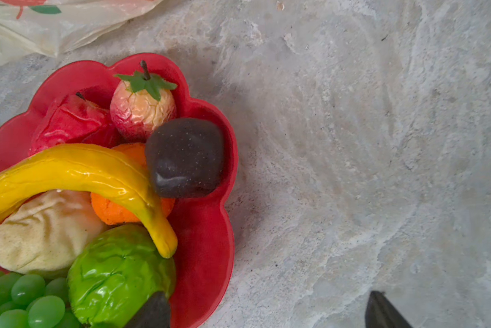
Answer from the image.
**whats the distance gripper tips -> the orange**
17.8 cm

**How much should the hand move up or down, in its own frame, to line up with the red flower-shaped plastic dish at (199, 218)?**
Down 8.1 cm

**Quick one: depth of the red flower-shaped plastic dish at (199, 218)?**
25.1 cm

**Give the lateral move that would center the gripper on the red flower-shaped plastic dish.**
Left 6.1 cm

